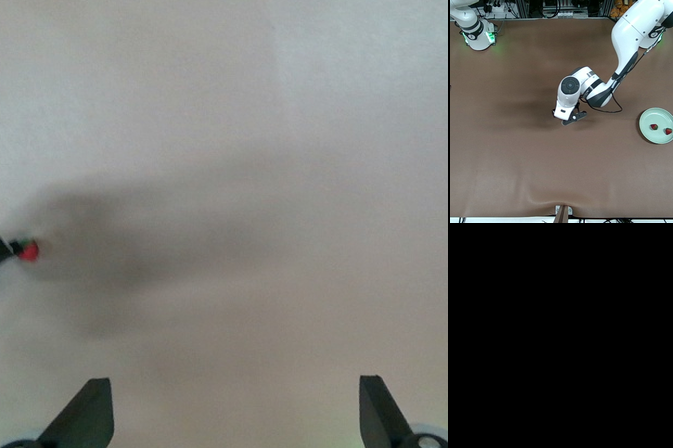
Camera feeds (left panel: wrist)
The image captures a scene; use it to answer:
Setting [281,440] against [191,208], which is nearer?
[191,208]

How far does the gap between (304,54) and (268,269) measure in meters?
0.298

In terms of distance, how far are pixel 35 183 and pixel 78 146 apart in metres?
0.094

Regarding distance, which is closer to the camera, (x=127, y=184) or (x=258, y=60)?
(x=258, y=60)

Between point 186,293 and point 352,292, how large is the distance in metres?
0.254

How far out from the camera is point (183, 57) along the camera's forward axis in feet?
1.809

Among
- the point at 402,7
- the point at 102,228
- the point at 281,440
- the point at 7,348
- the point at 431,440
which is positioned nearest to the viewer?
the point at 431,440

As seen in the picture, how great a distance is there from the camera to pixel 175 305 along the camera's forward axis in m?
0.668

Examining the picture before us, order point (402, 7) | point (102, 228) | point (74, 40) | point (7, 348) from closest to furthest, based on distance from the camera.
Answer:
point (402, 7) < point (74, 40) < point (102, 228) < point (7, 348)

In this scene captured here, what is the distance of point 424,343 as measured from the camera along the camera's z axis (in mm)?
602

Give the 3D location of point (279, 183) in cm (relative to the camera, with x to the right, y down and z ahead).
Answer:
(7.7, -5.5, 57.5)

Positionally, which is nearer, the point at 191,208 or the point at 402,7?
the point at 402,7

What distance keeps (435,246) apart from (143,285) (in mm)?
437

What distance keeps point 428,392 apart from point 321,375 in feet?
0.557

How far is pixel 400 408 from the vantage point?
0.643m

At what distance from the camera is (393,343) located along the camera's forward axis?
2.008 feet

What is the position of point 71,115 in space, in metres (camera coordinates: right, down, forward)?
(-0.211, -0.151, 0.606)

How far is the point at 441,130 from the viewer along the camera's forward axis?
1.676ft

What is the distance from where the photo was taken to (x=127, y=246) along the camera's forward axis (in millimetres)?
652

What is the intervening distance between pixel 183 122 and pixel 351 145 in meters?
0.226

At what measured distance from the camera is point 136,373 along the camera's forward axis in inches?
28.51

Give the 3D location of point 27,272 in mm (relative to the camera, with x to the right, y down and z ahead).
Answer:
(-312, 77, 699)

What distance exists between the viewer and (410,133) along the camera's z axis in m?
0.520
